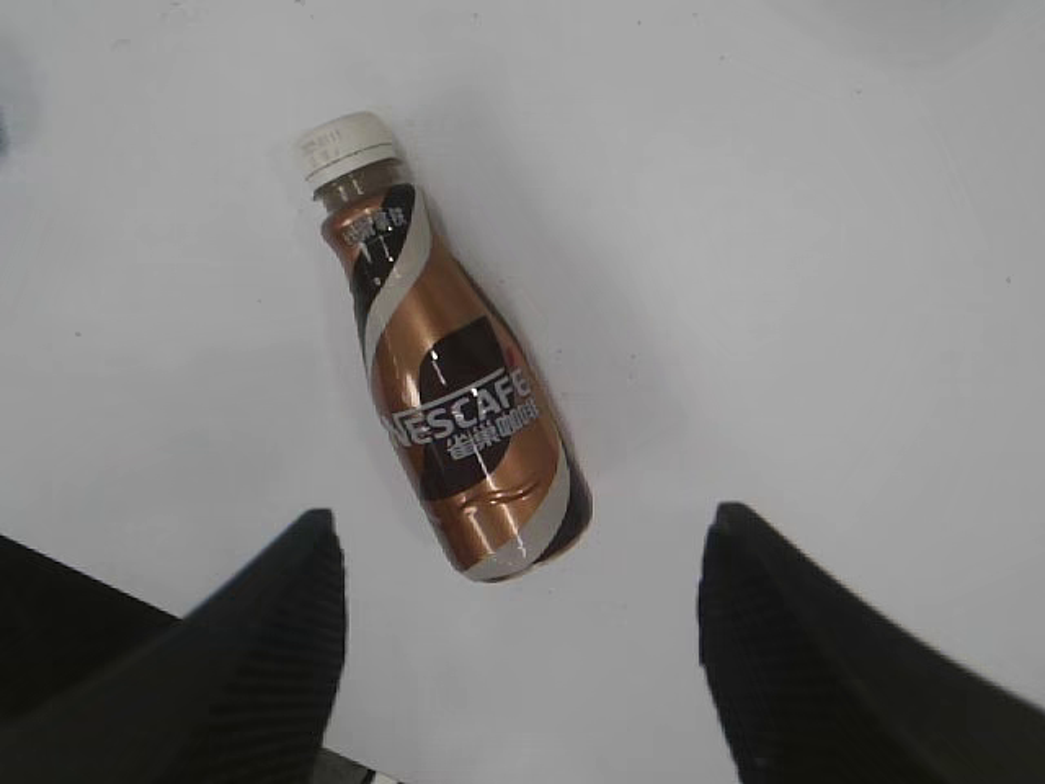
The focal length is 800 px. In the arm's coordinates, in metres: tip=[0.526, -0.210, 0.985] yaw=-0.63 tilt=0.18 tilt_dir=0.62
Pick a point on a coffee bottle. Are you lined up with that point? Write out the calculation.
Coffee bottle: at (466, 412)
Where the gripper would land: (483, 324)
Offset right in the image ≈ -0.006 m
Offset up in the image ≈ -0.026 m
Image right, in the arm's axes = (cos(yaw), sin(yaw)) = (cos(-0.63), sin(-0.63)) = (0.808, -0.589)
Image up, in the arm's axes = (-sin(yaw), cos(yaw)) = (0.589, 0.808)
Move = offset right × image right + offset up × image up = -0.006 × (0.808, -0.589) + (-0.026) × (0.589, 0.808) = (-0.020, -0.017) m
Goal = tip + move = (0.526, -0.210) + (-0.020, -0.017) = (0.506, -0.227) m
Length of the move = √((-0.020)² + (-0.017)²) = 0.026 m
Lined up (within 0.02 m)? 0.026 ≥ 0.02, so no
